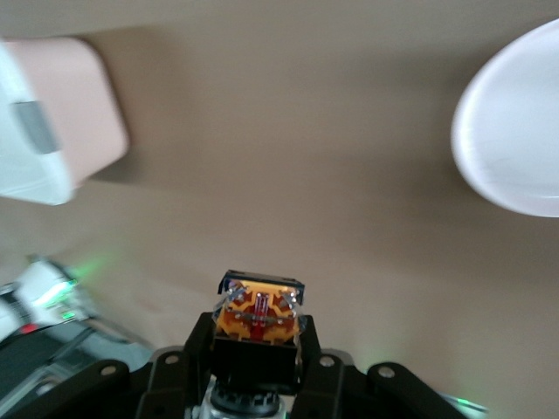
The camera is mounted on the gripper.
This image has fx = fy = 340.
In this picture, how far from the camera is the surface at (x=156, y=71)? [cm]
48.9 centimetres
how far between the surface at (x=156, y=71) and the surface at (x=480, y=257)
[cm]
50.7 centimetres
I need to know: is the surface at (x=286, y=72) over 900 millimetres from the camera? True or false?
false
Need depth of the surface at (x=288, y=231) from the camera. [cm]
53.1 centimetres
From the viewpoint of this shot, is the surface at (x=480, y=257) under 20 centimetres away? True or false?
false
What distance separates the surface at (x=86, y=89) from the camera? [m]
0.495 metres
